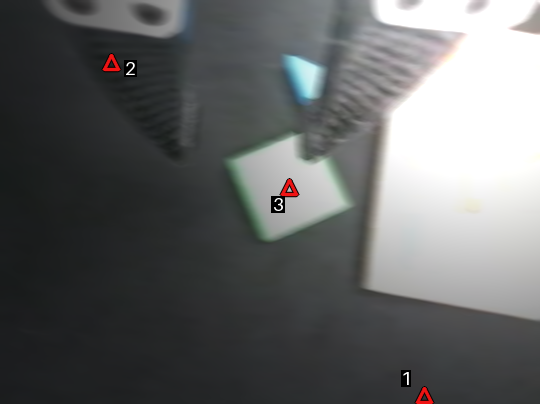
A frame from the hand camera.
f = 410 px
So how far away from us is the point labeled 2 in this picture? The camera is 9.0 centimeters from the point labeled 2.
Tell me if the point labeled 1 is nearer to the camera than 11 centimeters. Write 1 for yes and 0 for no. 0
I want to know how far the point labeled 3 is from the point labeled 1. Looks like 9.5 centimeters.
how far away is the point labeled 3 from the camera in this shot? Its depth is about 16.4 centimeters.
